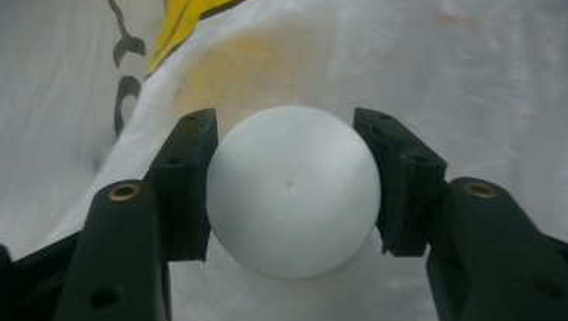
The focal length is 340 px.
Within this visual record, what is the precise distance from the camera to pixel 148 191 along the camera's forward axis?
7.5 centimetres

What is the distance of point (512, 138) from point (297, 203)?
4.80 inches

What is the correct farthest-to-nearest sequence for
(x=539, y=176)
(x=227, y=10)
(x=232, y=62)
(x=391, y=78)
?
(x=227, y=10) > (x=232, y=62) > (x=391, y=78) > (x=539, y=176)

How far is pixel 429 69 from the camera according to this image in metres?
0.185

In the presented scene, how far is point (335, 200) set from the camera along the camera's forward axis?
0.086 m

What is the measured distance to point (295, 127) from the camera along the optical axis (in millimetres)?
94

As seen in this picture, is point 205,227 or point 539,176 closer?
point 205,227

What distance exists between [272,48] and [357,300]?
0.160m

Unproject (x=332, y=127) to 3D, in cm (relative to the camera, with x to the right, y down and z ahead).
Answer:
(1.3, -0.9, 9.4)

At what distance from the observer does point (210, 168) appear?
0.093m

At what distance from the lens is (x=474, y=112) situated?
6.52 inches

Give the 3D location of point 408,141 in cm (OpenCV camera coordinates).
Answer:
(3.2, -0.5, 8.9)

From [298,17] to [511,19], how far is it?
0.124m

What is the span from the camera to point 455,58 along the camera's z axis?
18.6 cm

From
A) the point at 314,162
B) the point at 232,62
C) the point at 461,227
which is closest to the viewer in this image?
the point at 461,227

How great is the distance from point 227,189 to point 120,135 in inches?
5.89

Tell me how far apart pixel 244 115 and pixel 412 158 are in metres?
0.130

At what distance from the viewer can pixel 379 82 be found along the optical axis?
18.8 cm

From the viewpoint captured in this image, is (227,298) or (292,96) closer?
(227,298)

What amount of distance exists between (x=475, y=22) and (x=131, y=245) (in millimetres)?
215

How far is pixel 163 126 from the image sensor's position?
0.203m

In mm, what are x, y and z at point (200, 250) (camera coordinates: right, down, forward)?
(-21, 23, 85)

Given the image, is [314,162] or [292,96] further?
[292,96]
